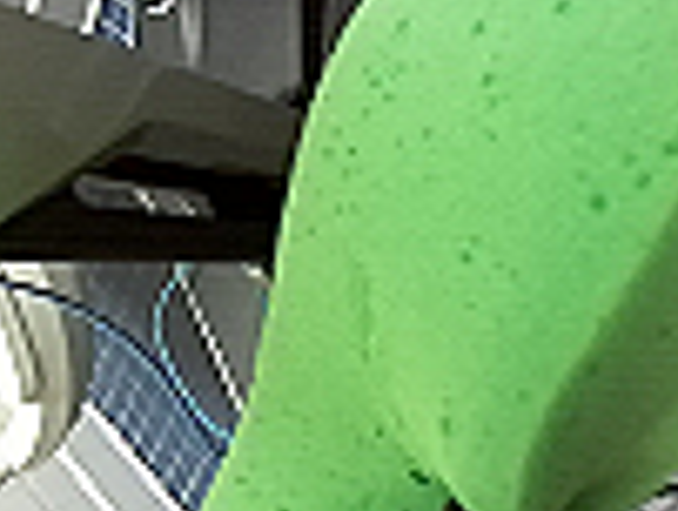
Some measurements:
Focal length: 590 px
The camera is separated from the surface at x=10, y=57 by 17.5 cm.
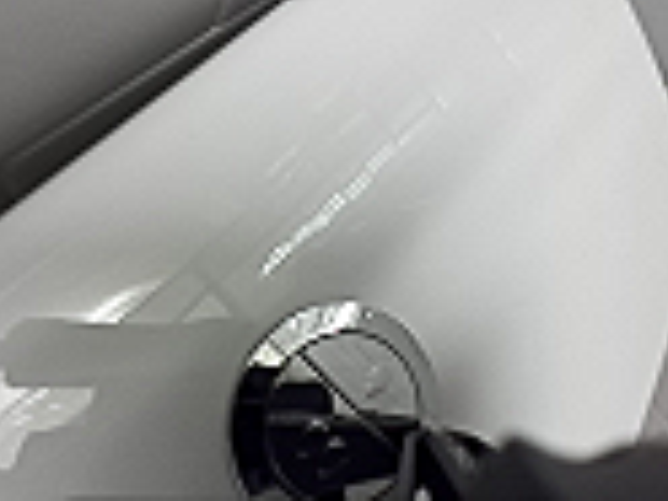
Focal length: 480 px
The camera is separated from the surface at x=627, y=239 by 20.9 cm.
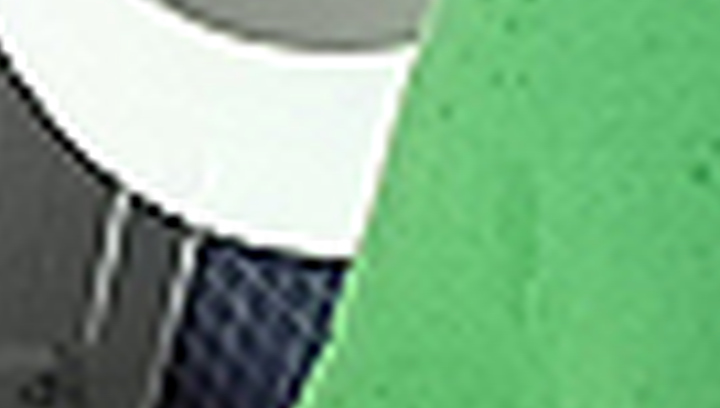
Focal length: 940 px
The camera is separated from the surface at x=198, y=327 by 125.6 cm.
